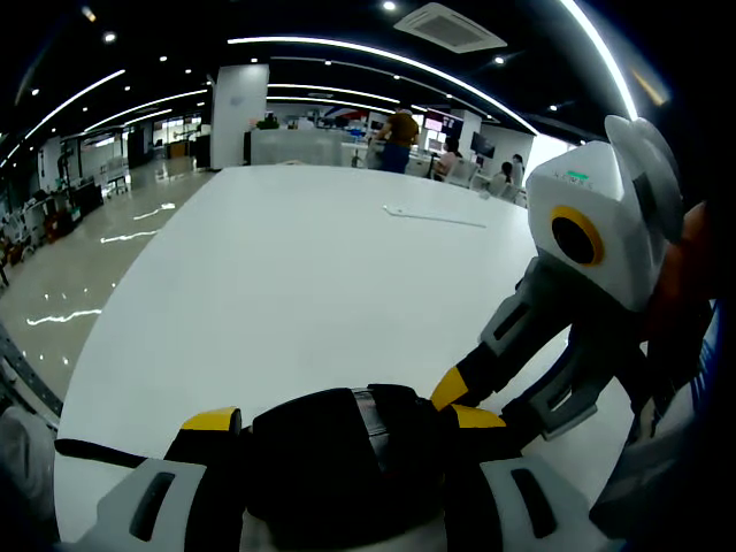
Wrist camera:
depth of pixel x=181, y=158
Round it.

392 cm.

For pixel x=435, y=359 and pixel x=158, y=200, whose distance to the camera is larger?

Pixel x=158, y=200.

camera to pixel x=281, y=298 longer than camera to pixel x=476, y=291? Reply YES or NO.

NO.

Estimate, in the real 3D scene, the distance from pixel x=158, y=200 to pixel x=529, y=200. Round it.

414 cm.

For this photo, is pixel x=529, y=200 or pixel x=504, y=151 closer to the camera?

Pixel x=529, y=200.

dist pixel x=281, y=298 to pixel x=504, y=151? Round it.

677 cm.

